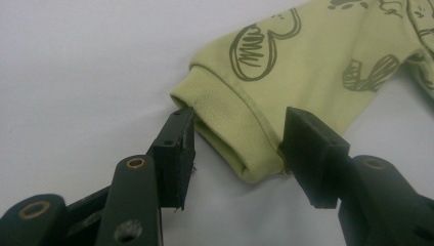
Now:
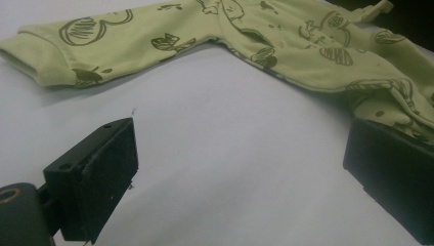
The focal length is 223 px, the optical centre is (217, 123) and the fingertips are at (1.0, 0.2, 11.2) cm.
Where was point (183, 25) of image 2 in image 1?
[362, 35]
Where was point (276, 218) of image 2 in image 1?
out of view
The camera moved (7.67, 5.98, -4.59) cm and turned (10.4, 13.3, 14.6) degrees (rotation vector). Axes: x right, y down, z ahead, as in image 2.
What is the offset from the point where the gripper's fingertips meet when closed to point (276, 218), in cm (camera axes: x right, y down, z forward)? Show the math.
Same point in image 1: out of view, so can't triangulate
Estimated depth ≈ 12.4 cm
Right of the camera = (x − centre x) × depth ÷ focal length = (276 − 217) × 12.4 ÷ 223 = 3.3 cm
Down from the camera = (y − centre y) × depth ÷ focal length = (218 − 123) × 12.4 ÷ 223 = 5.3 cm
Offset = (right, down, depth) − fingertips = (3.3, 5.3, 12.4) − (1.0, 0.2, 11.2) = (2.3, 5.1, 1.2) cm
Would the fingertips close on that exact spot? no
